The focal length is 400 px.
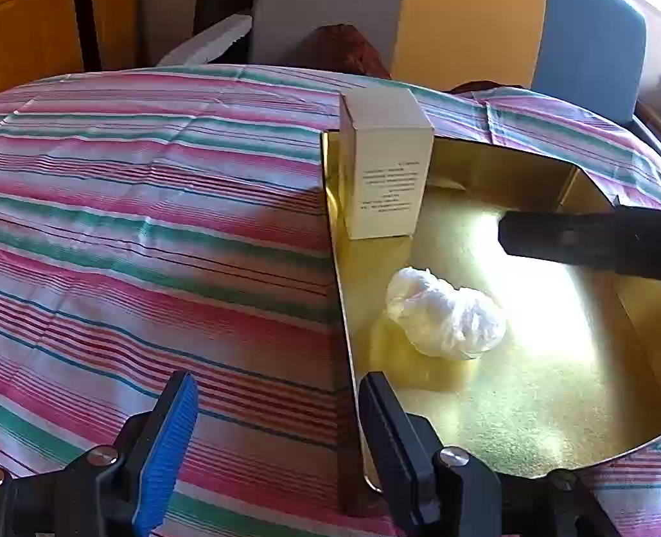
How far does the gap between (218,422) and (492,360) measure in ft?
0.56

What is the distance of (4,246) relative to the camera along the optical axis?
24.8 centimetres

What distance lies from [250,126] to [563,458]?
410 millimetres

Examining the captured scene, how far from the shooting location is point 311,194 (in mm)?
329

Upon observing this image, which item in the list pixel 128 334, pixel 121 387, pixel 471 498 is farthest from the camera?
pixel 128 334

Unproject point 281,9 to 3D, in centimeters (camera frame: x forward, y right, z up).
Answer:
(85.5, -10.5, 66.6)

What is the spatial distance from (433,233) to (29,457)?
0.32 metres

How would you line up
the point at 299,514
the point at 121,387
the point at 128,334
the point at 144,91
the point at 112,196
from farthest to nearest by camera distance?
the point at 144,91
the point at 112,196
the point at 128,334
the point at 121,387
the point at 299,514

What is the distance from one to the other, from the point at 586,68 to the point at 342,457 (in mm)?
1133

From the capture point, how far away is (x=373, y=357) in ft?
0.74

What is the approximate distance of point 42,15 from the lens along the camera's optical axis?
63.2 centimetres

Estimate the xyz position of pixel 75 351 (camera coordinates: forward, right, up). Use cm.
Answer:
(20.0, -15.3, -5.1)

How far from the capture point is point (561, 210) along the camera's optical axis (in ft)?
1.18

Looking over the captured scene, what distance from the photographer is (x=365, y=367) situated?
8.71 inches

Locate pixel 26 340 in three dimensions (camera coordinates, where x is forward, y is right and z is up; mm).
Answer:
(197, -195, -47)

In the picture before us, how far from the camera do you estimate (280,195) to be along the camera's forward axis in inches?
12.76

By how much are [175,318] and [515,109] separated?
0.53 metres

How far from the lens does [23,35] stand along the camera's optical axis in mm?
600

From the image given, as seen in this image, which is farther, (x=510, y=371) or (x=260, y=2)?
(x=260, y=2)

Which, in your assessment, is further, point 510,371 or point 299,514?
point 510,371

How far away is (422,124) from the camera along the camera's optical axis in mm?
220

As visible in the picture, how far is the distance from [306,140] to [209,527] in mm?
349

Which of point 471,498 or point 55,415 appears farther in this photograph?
point 55,415
